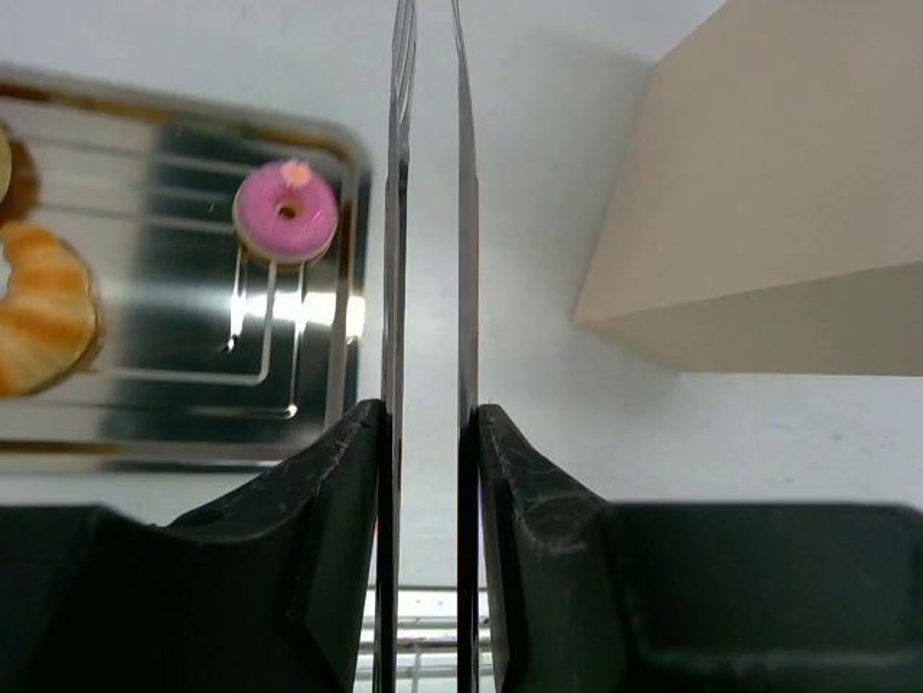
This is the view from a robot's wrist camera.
(1) Would turning the camera to the left make the pink donut drift toward the edge of the frame?
a) yes b) no
Solution: b
(2) Does the left half of the photo contain more or less of the pink donut than the right half?
a) less b) more
Solution: b
